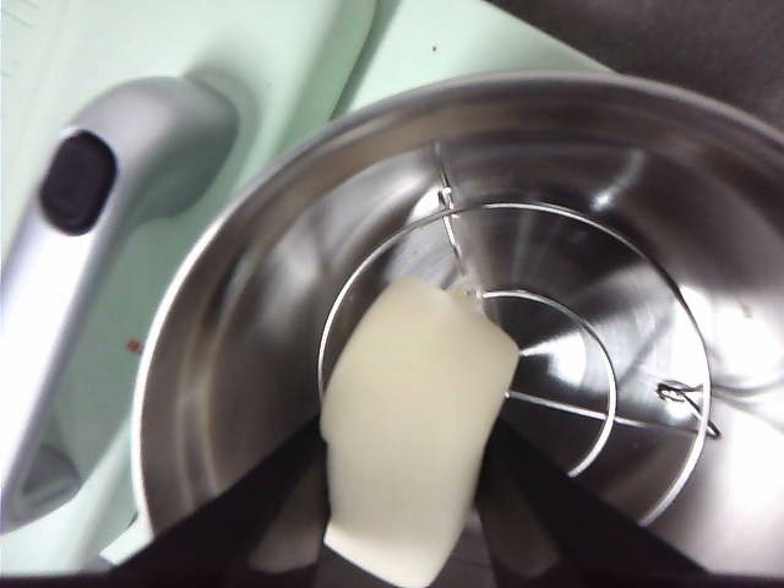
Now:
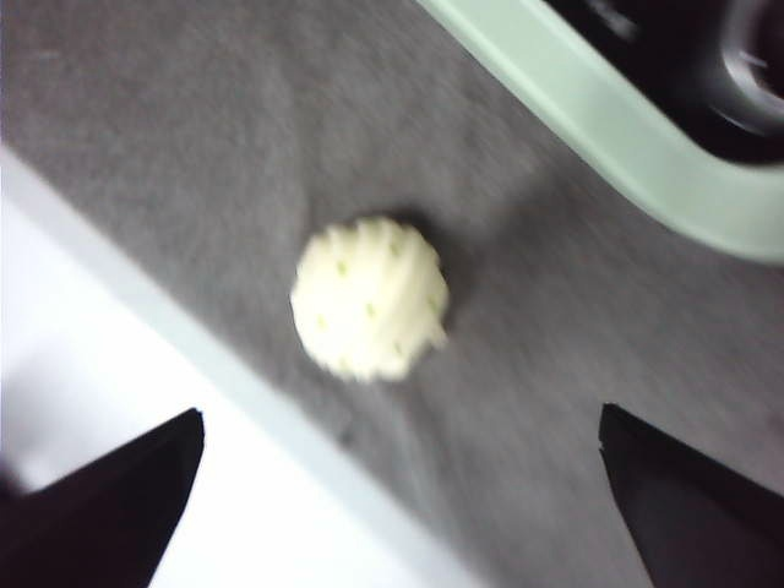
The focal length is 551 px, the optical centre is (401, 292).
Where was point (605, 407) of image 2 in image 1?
on the gripper
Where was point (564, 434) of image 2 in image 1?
out of view
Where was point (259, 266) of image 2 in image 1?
out of view
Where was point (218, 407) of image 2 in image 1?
out of view
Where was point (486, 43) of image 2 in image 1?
out of view
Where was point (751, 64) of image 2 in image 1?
out of view
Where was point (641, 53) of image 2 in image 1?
out of view
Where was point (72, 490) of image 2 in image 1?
on the gripper
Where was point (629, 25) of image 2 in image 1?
out of view
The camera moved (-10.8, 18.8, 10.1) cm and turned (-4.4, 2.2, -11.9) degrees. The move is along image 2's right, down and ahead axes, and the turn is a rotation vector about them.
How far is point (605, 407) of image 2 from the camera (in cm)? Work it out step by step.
Match in image 1: it moves with the camera, so can't triangulate
Depth by eye ~ 12.1 cm
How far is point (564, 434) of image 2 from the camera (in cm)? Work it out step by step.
Match in image 1: out of view, so can't triangulate
Depth by eye ~ 21.4 cm
